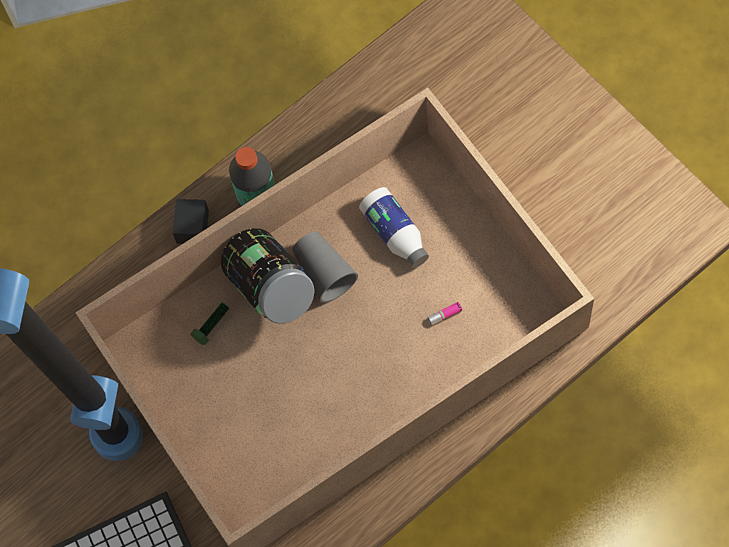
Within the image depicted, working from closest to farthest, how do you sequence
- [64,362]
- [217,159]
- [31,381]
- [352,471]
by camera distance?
1. [64,362]
2. [352,471]
3. [31,381]
4. [217,159]

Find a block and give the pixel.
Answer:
(189, 219)

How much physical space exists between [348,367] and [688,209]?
1.816 ft

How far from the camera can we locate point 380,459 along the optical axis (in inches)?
94.75

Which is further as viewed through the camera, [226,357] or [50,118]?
[50,118]

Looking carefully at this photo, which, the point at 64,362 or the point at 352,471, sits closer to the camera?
the point at 64,362

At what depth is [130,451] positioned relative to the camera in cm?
245.4

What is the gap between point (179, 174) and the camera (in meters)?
3.637

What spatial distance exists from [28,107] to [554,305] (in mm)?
1605

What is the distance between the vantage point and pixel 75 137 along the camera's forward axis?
368.2 cm

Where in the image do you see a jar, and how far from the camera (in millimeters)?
(267, 275), 2419 millimeters

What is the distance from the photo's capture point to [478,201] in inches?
101.67

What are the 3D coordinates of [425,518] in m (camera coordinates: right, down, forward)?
(0.117, 0.471, 3.344)

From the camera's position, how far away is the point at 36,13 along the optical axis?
3.783 m

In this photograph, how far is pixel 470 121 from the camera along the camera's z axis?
2.634 m

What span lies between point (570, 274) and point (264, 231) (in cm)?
44.6

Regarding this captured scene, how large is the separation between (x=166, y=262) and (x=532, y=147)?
0.582 meters

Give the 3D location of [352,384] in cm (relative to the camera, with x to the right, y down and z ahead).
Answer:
(-1.8, 15.9, 249.2)

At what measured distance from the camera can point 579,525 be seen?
130.78 inches
